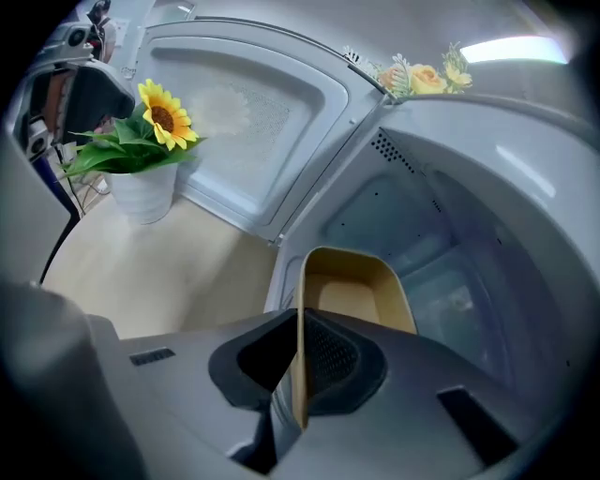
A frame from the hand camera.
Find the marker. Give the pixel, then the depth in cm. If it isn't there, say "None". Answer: None
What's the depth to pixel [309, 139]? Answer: 12.1 cm
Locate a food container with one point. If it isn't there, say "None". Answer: [357, 291]
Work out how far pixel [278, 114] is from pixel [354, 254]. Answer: 16.5 cm
